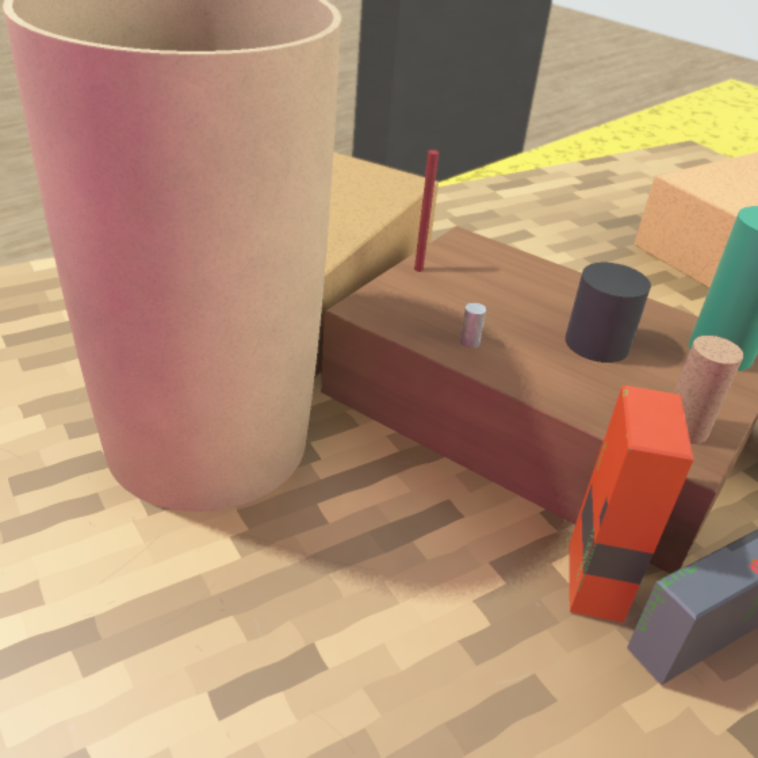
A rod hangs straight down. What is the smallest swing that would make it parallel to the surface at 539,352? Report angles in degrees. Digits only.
90

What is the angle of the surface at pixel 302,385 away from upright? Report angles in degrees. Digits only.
4

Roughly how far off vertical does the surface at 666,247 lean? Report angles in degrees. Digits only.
0

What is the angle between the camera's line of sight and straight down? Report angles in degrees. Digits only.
53

